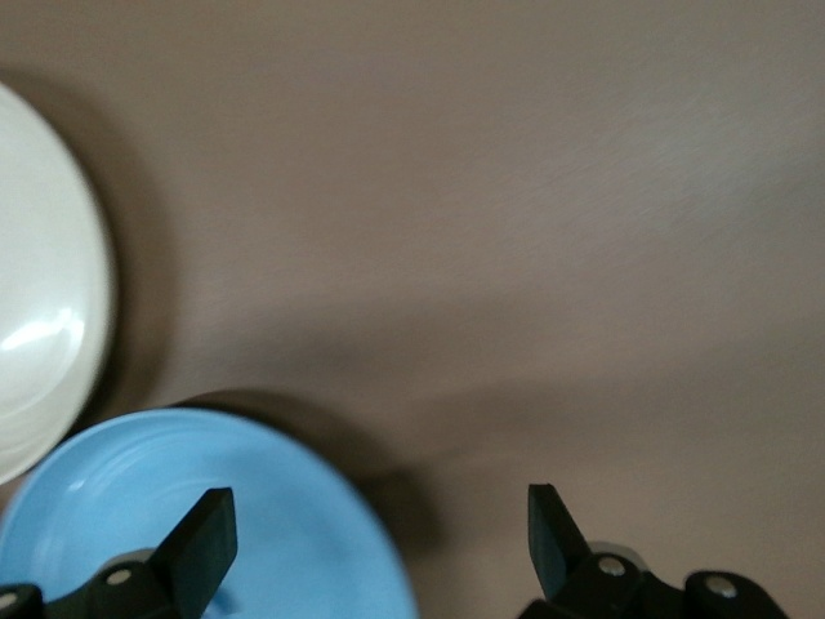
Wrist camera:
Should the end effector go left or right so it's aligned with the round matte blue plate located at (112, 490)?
Pretty sure it's left.
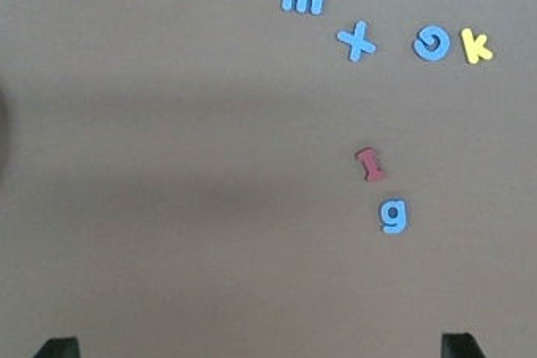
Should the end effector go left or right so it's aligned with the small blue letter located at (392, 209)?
Pretty sure it's right.
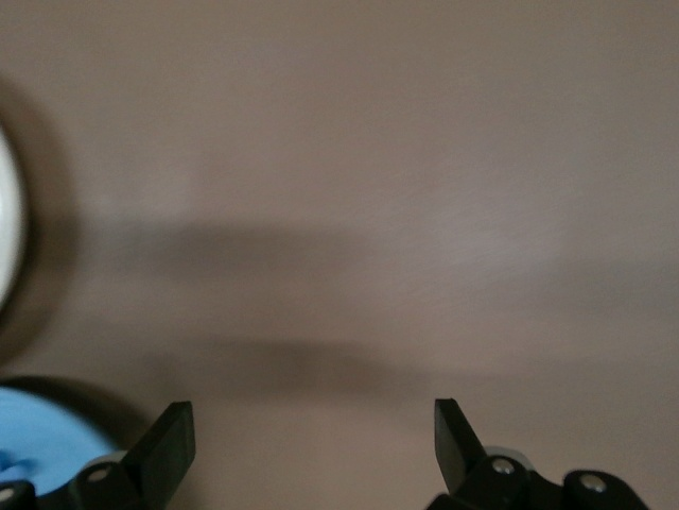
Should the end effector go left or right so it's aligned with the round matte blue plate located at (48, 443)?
Pretty sure it's left.
